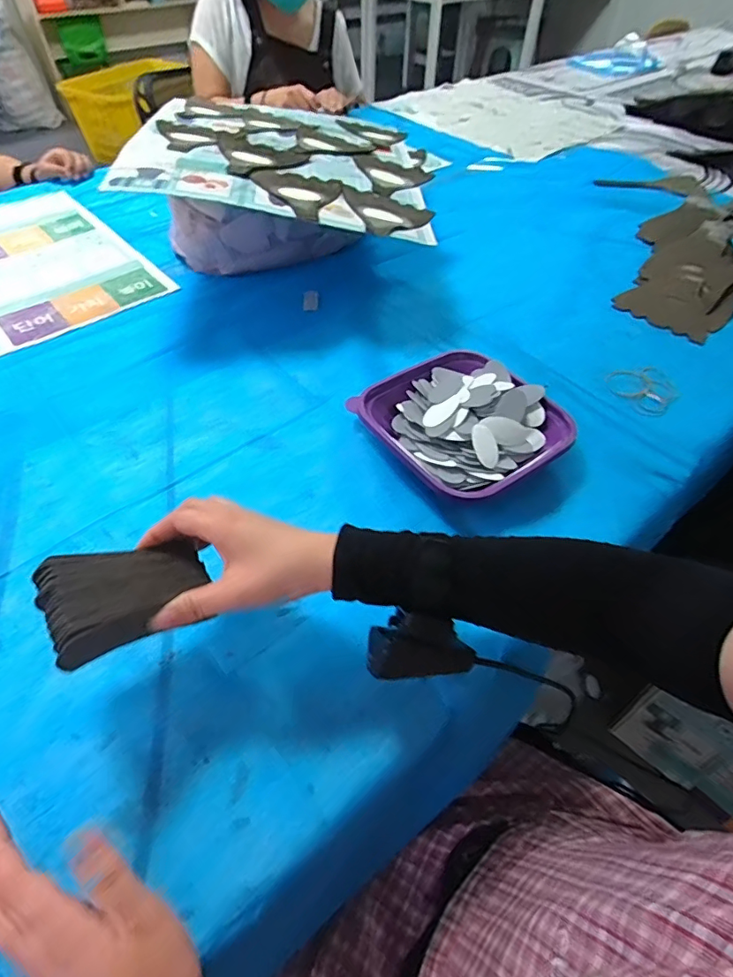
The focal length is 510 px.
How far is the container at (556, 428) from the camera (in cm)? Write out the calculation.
Edge pixels: (346, 401), (576, 434)
True size: about 24.7 cm
Apparent size = sqrt((576 - 346)^2 + (434 - 401)^2) = 232 px
Depth = focal length * true size / apparent size = 510 * 24.7 / 232 = 54.3 cm
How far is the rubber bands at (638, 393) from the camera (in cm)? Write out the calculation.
Edge pixels: (611, 373), (667, 410)
True size: about 8.5 cm
Apparent size = sqrt((667 - 611)^2 + (410 - 373)^2) = 67 px
Depth = focal length * true size / apparent size = 510 * 8.5 / 67 = 64.7 cm
